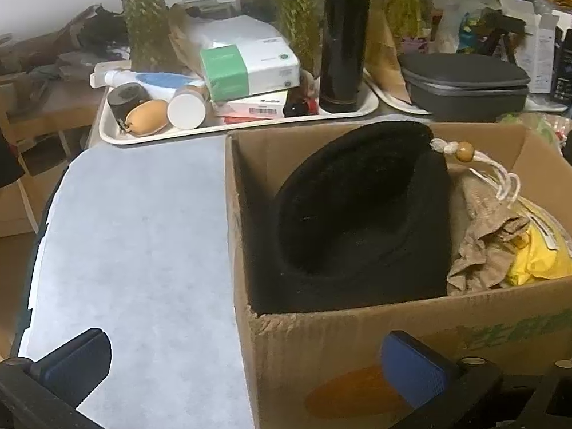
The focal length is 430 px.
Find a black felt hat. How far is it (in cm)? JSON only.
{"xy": [360, 215], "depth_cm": 24.6}
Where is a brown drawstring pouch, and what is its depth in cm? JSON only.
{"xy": [485, 238], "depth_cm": 20.5}
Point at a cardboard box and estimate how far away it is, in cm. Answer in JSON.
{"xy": [327, 350], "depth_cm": 18.7}
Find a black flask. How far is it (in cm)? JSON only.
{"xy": [344, 38], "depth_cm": 53.6}
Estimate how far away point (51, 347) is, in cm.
36.2
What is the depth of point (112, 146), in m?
0.582
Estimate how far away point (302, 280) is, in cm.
21.8
